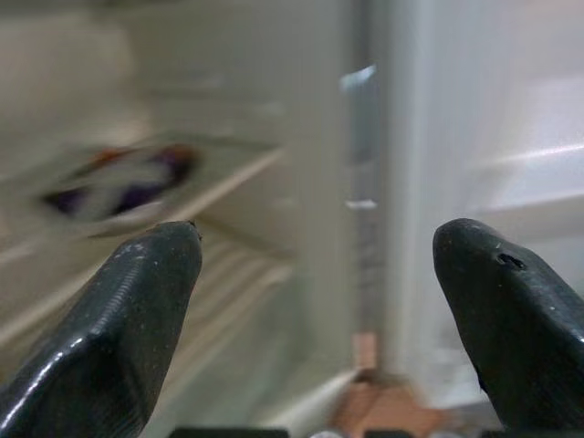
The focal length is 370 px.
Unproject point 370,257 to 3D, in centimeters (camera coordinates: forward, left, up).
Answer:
(51.8, -10.4, -5.5)

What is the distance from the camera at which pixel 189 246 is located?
0.091 metres

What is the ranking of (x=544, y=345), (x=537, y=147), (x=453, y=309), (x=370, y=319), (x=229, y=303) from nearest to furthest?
(x=544, y=345)
(x=453, y=309)
(x=537, y=147)
(x=229, y=303)
(x=370, y=319)

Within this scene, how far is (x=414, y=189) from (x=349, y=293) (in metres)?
0.232

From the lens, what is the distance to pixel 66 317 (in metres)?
0.059

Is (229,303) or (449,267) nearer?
(449,267)

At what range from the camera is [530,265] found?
69 millimetres

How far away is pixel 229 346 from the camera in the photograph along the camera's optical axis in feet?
1.618

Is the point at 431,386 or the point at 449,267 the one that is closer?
the point at 449,267

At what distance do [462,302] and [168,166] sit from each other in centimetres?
35.3

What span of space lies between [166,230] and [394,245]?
1.399ft

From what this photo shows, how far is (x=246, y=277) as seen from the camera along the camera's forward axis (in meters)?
0.524

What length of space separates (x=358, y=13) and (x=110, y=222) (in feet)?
0.994

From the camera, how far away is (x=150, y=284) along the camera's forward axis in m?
0.069

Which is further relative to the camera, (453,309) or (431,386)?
(431,386)

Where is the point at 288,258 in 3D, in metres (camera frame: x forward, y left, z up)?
(0.563, 0.010, -0.061)

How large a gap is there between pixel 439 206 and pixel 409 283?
0.137 metres

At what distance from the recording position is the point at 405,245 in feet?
1.534

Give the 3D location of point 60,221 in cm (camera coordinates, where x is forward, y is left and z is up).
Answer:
(32.0, 20.5, -0.2)

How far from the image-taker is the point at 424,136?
0.366 metres

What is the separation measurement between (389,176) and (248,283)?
239 millimetres

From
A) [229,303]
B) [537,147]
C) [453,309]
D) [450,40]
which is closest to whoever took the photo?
[453,309]

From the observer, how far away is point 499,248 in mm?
76
